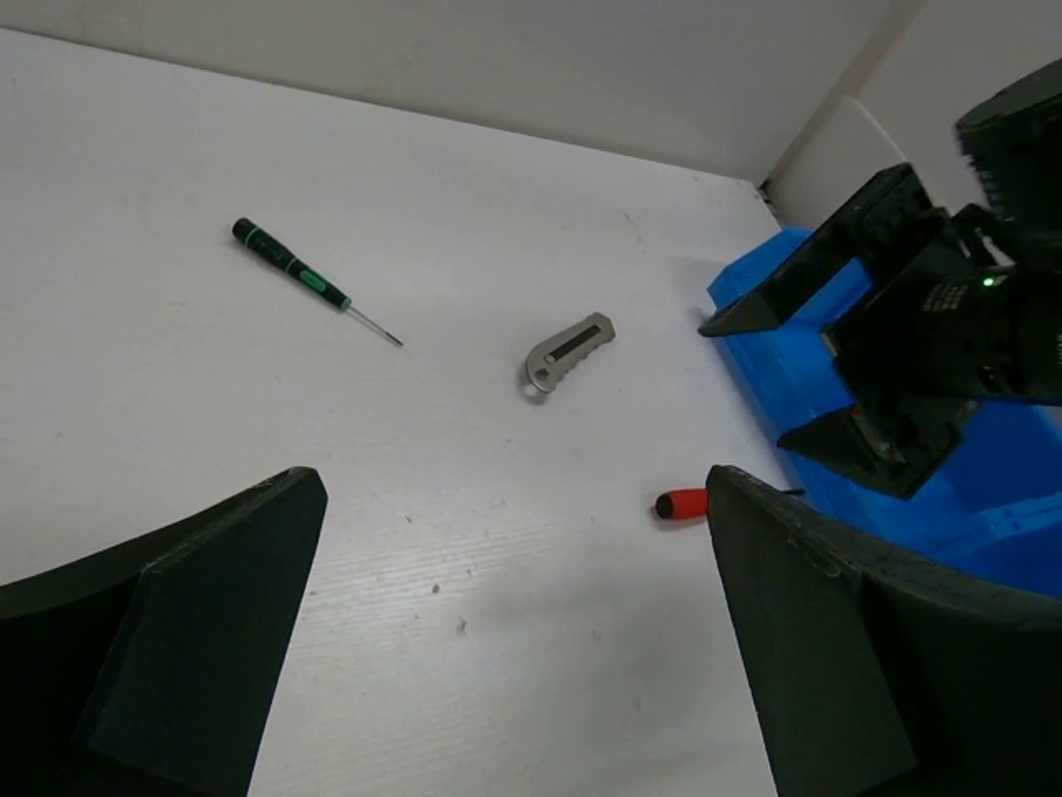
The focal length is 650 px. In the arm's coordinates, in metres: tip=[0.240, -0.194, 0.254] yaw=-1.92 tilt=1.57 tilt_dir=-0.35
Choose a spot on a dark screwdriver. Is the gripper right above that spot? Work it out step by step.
Dark screwdriver: pixel (249, 233)
Where the gripper would land: (333, 724)
Error right in the image ≈ -0.123 m
Error up in the image ≈ 0.308 m
Image right, in the arm's axes = (cos(yaw), sin(yaw)) = (cos(-1.92), sin(-1.92)) = (-0.342, -0.940)
Image up, in the arm's axes = (-sin(yaw), cos(yaw)) = (0.940, -0.342)
Move = error right × image right + error up × image up = -0.123 × (-0.342, -0.940) + 0.308 × (0.940, -0.342) = (0.332, 0.010) m
New position = tip + move = (0.240, -0.194) + (0.332, 0.010) = (0.572, -0.184) m
Distance to move = √(0.332² + 0.010²) = 0.332 m
Lined up (within 0.02 m)? 0.332 ≥ 0.02, so no
